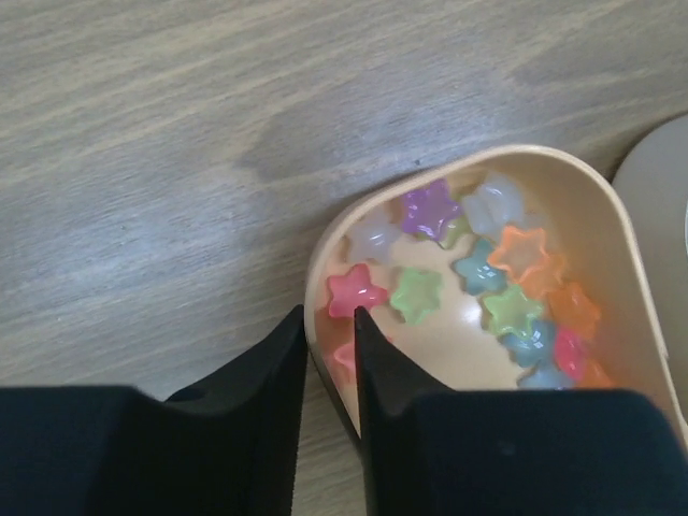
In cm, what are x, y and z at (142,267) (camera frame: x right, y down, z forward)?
(-7.4, 0.1, 15.1)

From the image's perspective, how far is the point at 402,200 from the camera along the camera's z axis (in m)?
0.149

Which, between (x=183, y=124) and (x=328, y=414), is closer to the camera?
(x=183, y=124)

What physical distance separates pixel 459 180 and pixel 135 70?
11.8 cm

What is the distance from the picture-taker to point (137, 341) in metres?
0.155

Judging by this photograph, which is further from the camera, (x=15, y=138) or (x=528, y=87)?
(x=528, y=87)

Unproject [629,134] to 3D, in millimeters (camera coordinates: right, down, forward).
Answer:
(114, -52, 168)

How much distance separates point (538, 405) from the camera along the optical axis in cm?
3.2

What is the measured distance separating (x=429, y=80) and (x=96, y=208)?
0.128m

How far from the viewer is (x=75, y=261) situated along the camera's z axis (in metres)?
0.148

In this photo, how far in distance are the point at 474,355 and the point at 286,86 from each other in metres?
0.123

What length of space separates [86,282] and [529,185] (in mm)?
163

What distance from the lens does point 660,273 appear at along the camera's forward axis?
0.471 feet

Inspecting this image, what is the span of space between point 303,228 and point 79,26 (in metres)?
0.099

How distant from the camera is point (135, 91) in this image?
0.142 metres

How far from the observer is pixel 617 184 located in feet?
0.522

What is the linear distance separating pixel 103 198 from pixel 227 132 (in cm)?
4.9

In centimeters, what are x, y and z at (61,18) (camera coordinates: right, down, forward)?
(-9.3, -8.0, 13.6)

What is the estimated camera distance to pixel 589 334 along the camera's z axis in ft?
0.531

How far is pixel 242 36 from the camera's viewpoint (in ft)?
0.473
